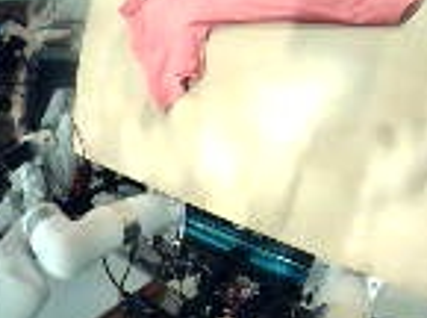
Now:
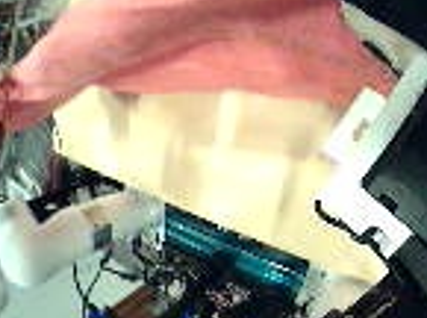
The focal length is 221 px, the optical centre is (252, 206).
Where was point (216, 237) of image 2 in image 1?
[232, 234]
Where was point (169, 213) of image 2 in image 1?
[189, 212]
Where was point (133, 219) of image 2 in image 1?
[157, 217]
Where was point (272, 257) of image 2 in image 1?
[281, 252]
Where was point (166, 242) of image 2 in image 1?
[183, 240]
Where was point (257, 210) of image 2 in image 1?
[267, 210]
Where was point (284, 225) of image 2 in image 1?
[291, 223]
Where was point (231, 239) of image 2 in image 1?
[245, 236]
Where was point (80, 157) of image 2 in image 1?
[105, 161]
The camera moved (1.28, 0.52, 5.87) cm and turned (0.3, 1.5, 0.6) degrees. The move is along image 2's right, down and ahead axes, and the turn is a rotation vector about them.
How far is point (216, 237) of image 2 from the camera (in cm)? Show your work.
In image 1: (232, 234)
Lens distortion: small
Corrected for the turn = (232, 234) rotated by (-0.3, -1.5, -0.6) degrees = (226, 235)
Shift in x = 226 − 216 = 10 px
Pixels from centre = 226 − 252 = -26 px
Depth = (focal length × move right − pixels from centre × move ahead) ÷ shift = (221 × 1.28 − (-26) × 5.87) ÷ 10 = (282.88 − (-152.62)) ÷ 10 = 435.5 ÷ 10 = 43.5 cm
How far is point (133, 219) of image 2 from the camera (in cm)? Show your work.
In image 1: (157, 217)
Lens distortion: too large to triangulate
Depth ≈ 41.7 cm
